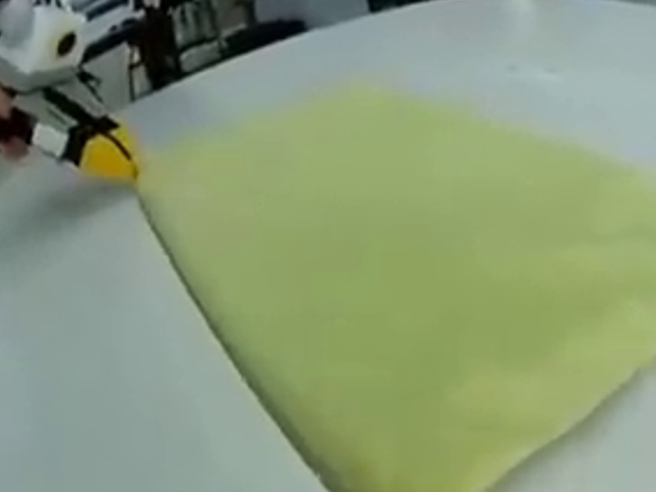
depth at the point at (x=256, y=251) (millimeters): 255
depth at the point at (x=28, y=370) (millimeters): 232
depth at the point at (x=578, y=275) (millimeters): 182
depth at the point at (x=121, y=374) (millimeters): 208
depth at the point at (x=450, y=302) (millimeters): 187
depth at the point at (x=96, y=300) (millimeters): 266
